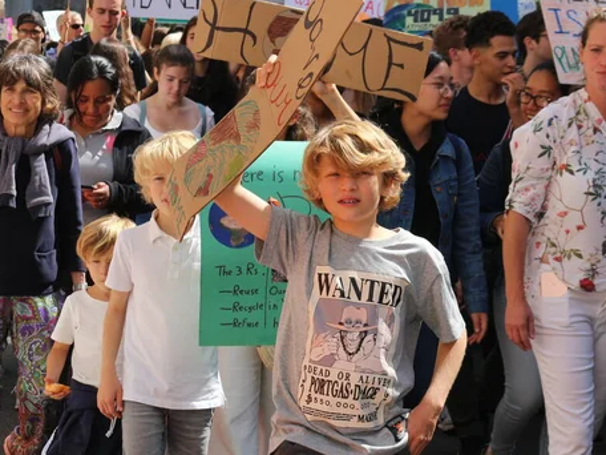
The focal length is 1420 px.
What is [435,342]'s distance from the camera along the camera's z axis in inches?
213

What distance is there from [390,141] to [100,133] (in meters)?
2.78

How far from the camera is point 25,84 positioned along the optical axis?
569 centimetres

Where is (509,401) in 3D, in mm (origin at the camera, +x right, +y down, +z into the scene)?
(822, 690, 5653)

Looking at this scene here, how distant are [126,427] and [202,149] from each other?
143cm

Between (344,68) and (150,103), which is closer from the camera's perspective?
(344,68)

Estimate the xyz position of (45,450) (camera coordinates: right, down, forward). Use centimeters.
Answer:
(-100, 86, 546)

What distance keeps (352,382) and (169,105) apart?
3.26m

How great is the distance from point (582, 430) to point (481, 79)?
255cm

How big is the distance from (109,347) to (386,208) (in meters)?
1.28

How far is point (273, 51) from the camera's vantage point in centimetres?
476

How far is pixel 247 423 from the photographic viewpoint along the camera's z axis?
5.29 metres

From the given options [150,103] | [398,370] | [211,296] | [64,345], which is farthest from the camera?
[150,103]

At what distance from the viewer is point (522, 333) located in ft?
17.1

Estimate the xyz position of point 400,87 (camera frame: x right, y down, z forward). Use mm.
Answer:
(330, -474, 4799)

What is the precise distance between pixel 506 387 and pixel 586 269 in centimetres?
84

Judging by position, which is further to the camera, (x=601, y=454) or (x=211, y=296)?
(x=601, y=454)

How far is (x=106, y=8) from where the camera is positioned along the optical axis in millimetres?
8918

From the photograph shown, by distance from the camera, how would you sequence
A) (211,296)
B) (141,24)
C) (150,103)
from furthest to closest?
(141,24), (150,103), (211,296)

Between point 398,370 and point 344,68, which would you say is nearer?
point 398,370

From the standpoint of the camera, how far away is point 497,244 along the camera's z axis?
6356mm

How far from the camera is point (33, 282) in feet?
18.5

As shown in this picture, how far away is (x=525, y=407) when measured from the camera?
5592mm
